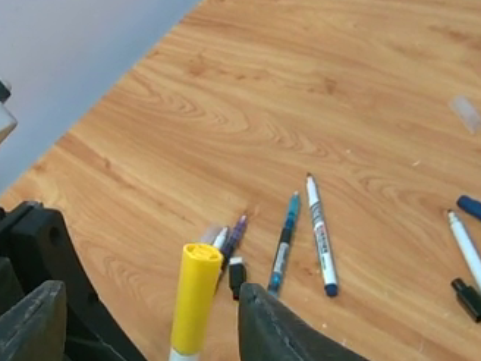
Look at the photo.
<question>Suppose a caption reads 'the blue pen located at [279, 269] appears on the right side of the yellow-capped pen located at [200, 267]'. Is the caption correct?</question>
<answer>Yes.</answer>
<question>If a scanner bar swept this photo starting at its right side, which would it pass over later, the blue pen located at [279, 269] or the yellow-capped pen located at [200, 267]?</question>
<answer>The yellow-capped pen.</answer>
